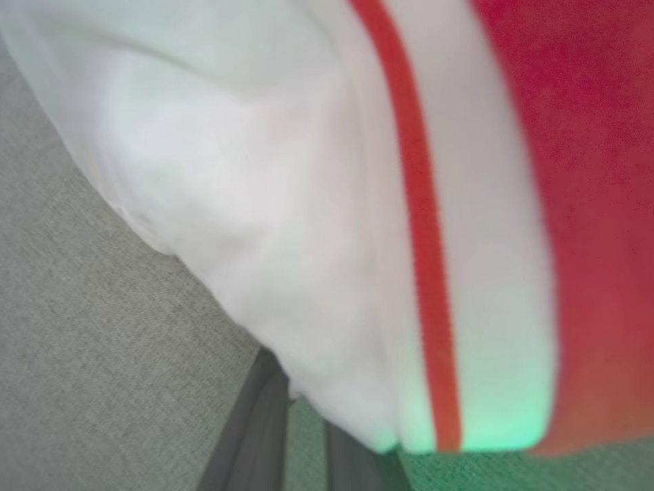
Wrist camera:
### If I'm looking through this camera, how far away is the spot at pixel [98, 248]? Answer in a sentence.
I'd say 135mm.

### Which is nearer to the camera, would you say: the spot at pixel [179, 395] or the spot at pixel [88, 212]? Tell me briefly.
The spot at pixel [179, 395].

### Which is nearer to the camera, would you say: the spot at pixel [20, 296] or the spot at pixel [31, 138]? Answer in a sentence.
The spot at pixel [20, 296] sits closer.

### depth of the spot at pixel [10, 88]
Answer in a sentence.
The depth is 168mm.

